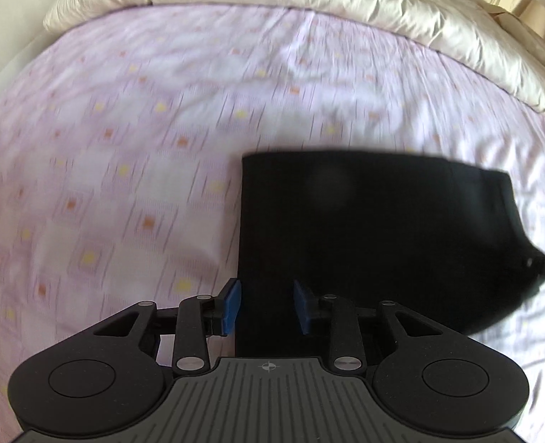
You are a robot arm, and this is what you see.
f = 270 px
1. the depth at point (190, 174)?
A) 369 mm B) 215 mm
B) 215 mm
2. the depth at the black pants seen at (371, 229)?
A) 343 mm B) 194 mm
B) 194 mm
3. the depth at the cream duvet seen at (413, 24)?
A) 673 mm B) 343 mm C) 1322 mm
B) 343 mm
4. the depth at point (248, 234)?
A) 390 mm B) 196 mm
B) 196 mm
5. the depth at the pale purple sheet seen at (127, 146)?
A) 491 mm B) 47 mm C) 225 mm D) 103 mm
C) 225 mm
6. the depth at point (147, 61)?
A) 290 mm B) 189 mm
A) 290 mm
